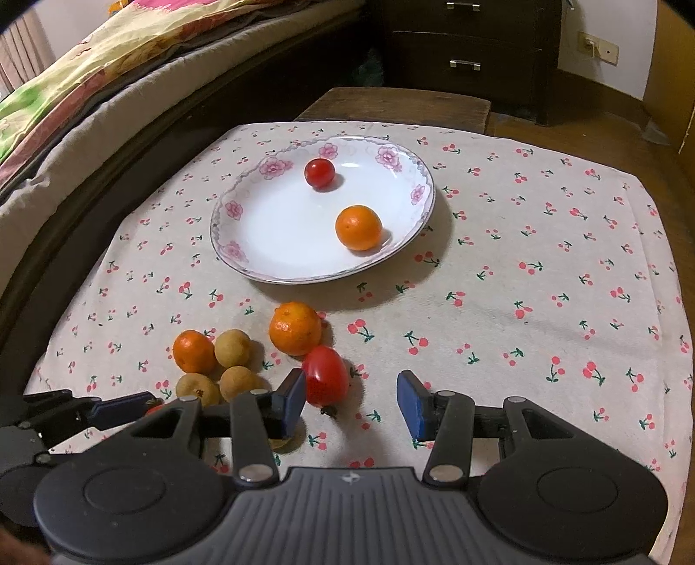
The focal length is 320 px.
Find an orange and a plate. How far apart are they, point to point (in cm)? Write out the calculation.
Orange: at (359, 227), depth ≈ 21.9 cm
Plate: at (264, 261), depth ≈ 24.6 cm
Gap in the image plane ≈ 7.5 cm
Depth gap = 24.6 - 21.9 = 2.7 cm
Straight-line distance = √(gap in the image plane² + depth gap²) = √(7.5² + 2.7²) = 8.0 cm
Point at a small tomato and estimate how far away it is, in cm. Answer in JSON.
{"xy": [320, 173], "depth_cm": 27.6}
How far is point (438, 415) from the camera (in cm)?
9.6
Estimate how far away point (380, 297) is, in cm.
22.3
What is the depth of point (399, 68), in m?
0.818
